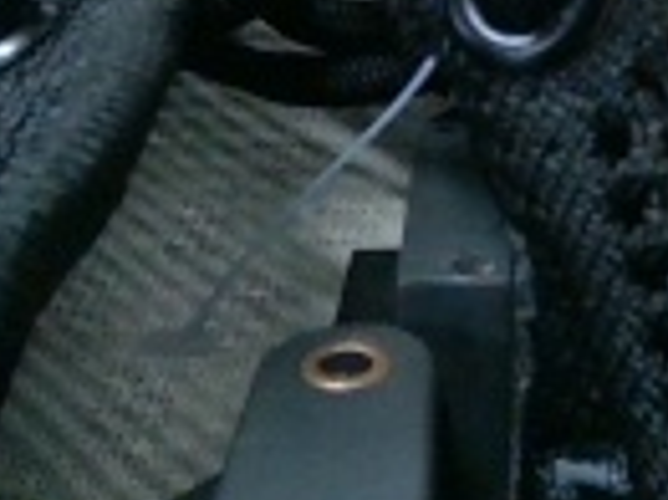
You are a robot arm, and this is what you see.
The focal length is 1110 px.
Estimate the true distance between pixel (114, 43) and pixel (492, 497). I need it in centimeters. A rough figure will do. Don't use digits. four centimetres
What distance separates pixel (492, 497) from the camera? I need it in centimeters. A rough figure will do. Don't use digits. eight centimetres
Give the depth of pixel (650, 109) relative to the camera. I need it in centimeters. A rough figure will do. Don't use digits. eight centimetres
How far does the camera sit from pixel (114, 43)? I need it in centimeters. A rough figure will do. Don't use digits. eight centimetres
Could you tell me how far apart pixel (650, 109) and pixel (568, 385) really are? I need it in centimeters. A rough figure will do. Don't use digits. two centimetres
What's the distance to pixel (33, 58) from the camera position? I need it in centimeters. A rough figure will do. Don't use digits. eight centimetres
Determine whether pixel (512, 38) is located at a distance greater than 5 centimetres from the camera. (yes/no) yes
